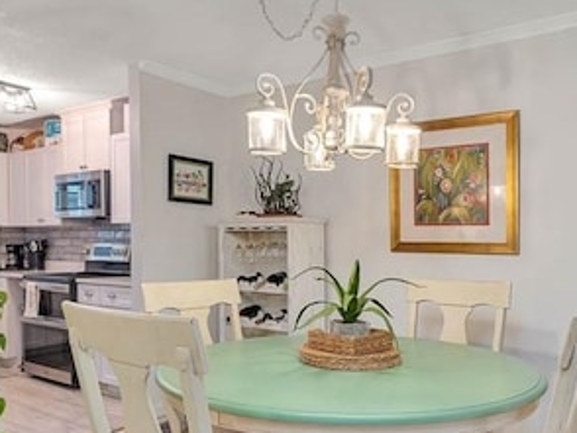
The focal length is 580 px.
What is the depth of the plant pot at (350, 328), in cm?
192.9
